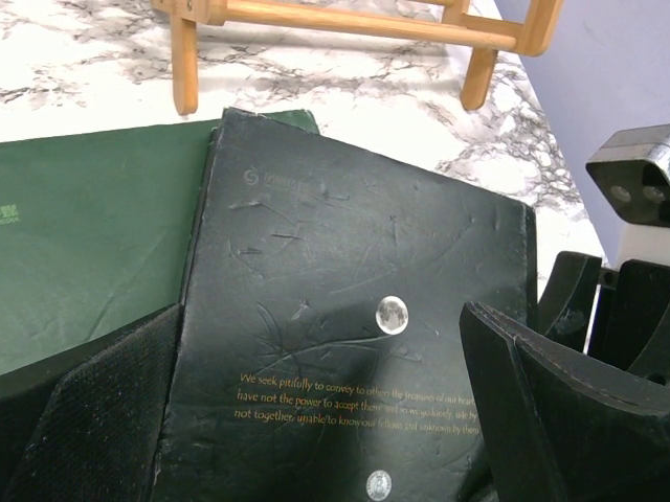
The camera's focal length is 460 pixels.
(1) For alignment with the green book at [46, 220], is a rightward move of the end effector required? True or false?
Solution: False
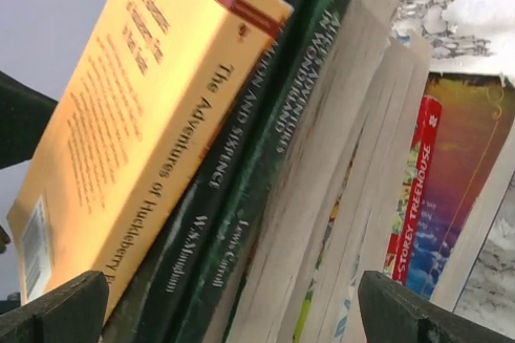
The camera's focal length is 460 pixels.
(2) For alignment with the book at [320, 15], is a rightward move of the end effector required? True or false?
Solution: True
